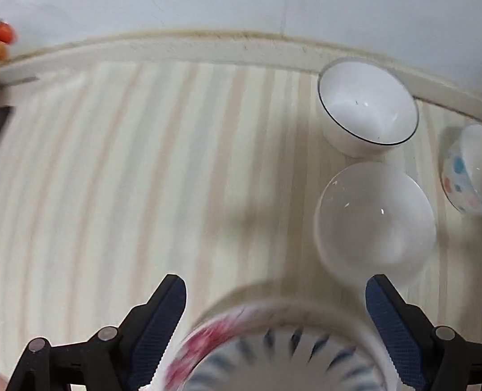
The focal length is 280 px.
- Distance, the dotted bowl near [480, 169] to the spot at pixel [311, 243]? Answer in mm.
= 284
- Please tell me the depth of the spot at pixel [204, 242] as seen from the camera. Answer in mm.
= 265
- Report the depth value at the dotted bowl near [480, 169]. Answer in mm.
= 277
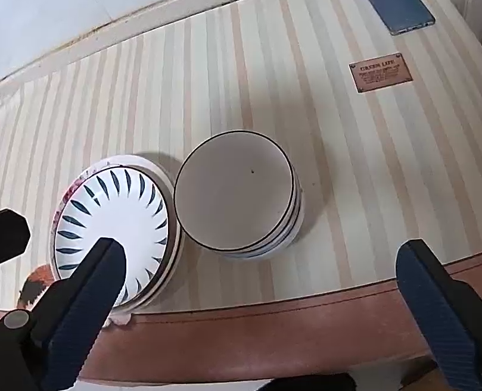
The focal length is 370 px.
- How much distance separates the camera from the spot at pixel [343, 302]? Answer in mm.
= 353
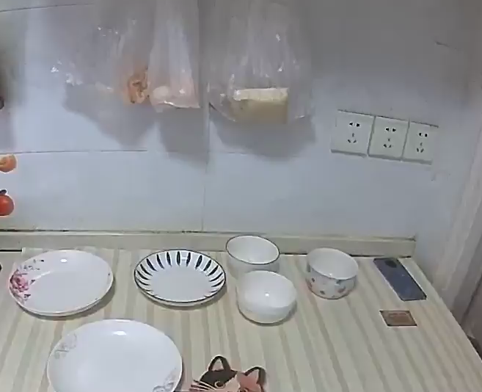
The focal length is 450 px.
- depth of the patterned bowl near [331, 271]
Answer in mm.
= 941
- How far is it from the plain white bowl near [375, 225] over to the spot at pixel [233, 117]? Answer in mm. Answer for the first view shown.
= 201
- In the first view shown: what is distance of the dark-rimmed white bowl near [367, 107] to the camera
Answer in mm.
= 308
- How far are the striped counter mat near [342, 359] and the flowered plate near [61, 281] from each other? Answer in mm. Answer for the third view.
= 564
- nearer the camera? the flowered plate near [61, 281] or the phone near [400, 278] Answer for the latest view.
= flowered plate
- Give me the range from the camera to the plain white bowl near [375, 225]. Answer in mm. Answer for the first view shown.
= 264
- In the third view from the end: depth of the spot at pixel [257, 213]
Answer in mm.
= 273
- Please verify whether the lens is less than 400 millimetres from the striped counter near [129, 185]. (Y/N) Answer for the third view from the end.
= Y.
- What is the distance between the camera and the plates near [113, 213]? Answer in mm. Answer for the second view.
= 454
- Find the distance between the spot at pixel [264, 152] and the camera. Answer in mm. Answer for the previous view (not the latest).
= 333
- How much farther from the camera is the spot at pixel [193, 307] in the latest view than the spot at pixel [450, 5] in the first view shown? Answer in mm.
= 639
